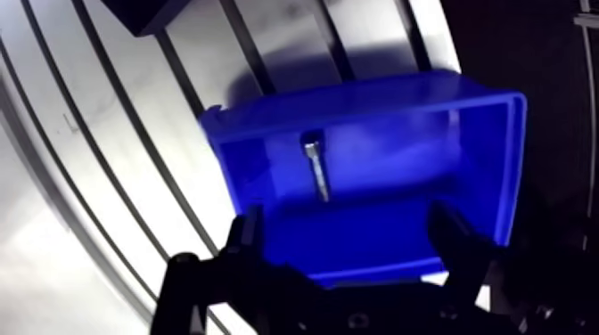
Find which of the point at <356, 21> and the blue bin located at <374, 111> lies farther from the camera.
the point at <356, 21>
Find which of the point at <45, 295> and the point at <414, 109> lies farther from the camera.
the point at <45, 295>
Find which of the point at <70, 306> and the point at <558, 198> lies farther from the camera.
the point at <558, 198>
Find which of the point at <533, 99> and the point at <125, 117> lies farther from the camera.
the point at <533, 99>
Using depth, how far is the point at <70, 306> from the point at <558, 198> in inches? No need to be exact. Say it as you would aloud.
sixty-three inches
